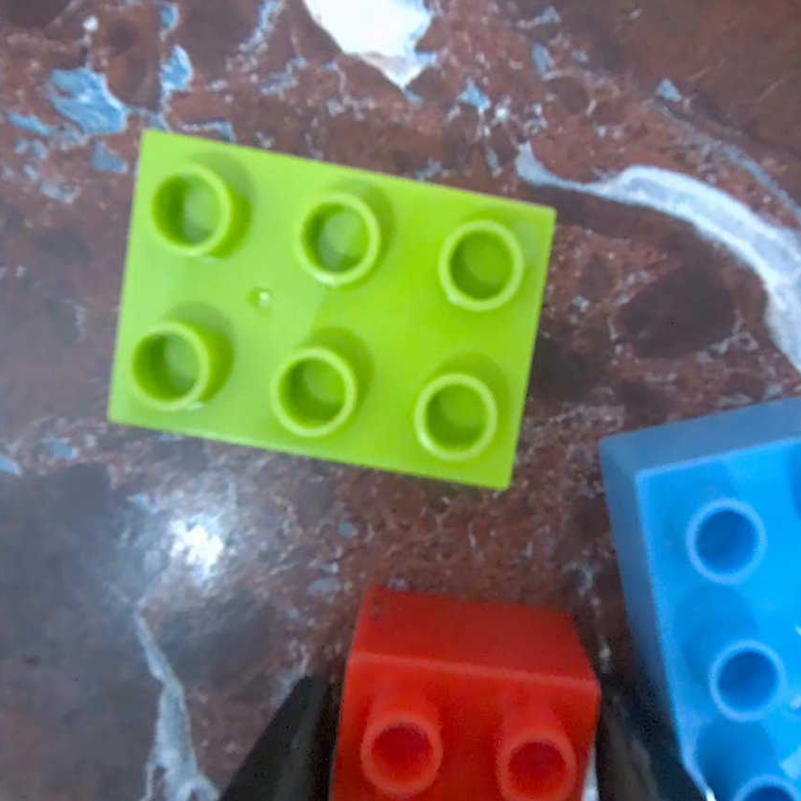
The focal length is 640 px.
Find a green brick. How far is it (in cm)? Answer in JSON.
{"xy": [329, 314], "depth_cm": 7.5}
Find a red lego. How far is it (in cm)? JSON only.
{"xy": [468, 712], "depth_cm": 7.8}
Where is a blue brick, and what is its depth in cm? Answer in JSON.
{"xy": [752, 499], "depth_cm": 7.8}
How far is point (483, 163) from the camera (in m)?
0.092
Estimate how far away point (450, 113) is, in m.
0.092
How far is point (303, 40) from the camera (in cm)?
9.0
